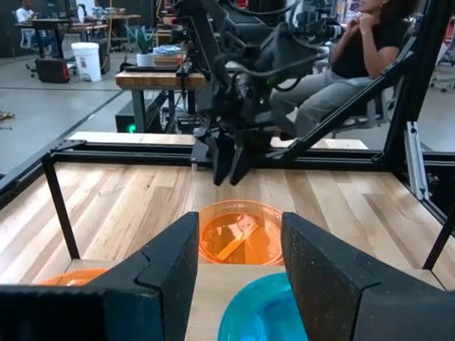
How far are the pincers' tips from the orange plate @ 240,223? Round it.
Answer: 38 centimeters
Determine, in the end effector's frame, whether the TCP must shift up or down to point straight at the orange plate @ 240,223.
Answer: down
